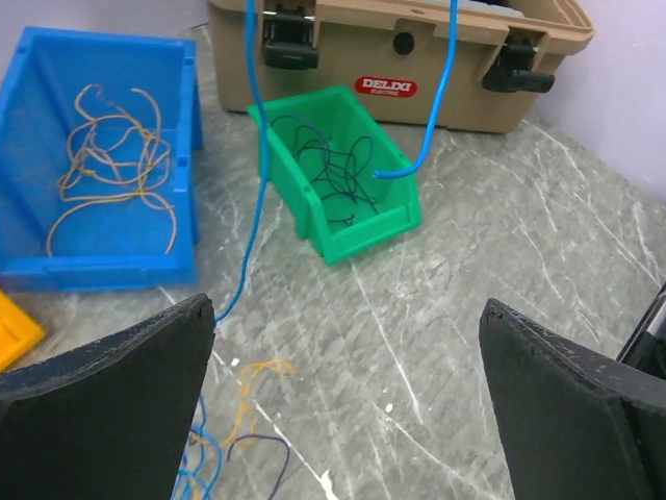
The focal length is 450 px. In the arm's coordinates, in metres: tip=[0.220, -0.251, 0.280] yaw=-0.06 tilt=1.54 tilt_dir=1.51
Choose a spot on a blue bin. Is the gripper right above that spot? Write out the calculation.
Blue bin: pixel (110, 240)
Going straight down, the gripper lands at: (287, 472)
Offset right in the picture ≈ -0.194 m
Offset up in the picture ≈ 0.192 m
Picture right, in the arm's axes = (cos(yaw), sin(yaw)) = (cos(-0.06), sin(-0.06)) = (0.998, -0.060)
Picture up, in the arm's axes = (-sin(yaw), cos(yaw)) = (0.060, 0.998)
Move = offset right · picture right + offset up · picture up = -0.194 · (0.998, -0.060) + 0.192 · (0.060, 0.998) = (-0.182, 0.203) m
New position = tip + move = (0.220, -0.251) + (-0.182, 0.203) = (0.038, -0.048) m
Length of the move = √((-0.182)² + 0.203²) = 0.273 m
Lined up (within 0.02 m)? 0.273 ≥ 0.02, so no
